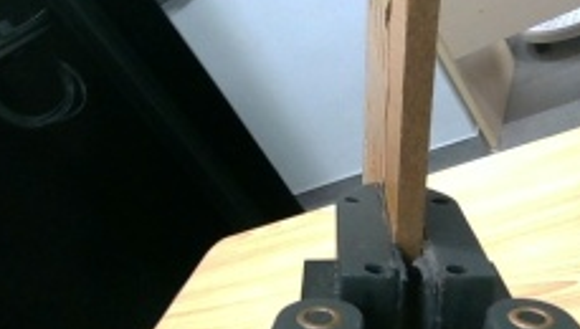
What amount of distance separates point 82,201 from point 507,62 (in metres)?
1.501

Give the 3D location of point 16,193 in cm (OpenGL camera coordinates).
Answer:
(-71.5, -7.9, -151.9)

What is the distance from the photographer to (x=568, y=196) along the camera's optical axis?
1.326 ft

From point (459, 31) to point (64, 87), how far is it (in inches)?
44.38

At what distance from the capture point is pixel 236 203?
1.762 metres

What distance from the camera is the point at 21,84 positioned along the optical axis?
1564 millimetres

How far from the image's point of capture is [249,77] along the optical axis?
6.188ft

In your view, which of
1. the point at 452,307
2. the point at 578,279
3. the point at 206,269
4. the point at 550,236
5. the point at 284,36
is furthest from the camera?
the point at 284,36

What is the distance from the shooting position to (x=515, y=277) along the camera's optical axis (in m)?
0.370

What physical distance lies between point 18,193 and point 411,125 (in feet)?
5.310

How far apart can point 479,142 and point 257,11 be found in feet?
2.629

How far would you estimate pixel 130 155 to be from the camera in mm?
1743

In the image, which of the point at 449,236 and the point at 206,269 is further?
the point at 206,269

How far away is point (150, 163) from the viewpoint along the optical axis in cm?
178.2

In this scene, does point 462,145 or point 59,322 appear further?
point 462,145

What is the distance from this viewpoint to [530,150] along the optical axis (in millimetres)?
483

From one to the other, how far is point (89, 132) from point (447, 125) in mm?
1074

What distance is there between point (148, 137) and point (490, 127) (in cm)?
106.8

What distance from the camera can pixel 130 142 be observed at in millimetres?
1748

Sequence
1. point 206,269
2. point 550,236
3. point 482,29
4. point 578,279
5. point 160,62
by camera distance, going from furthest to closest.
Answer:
1. point 160,62
2. point 482,29
3. point 206,269
4. point 550,236
5. point 578,279

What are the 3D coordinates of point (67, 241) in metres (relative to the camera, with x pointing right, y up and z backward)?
(-0.620, -0.219, -1.598)

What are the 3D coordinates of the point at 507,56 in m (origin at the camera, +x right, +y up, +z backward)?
(0.802, 0.396, -1.972)

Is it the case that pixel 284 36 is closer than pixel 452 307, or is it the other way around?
pixel 452 307
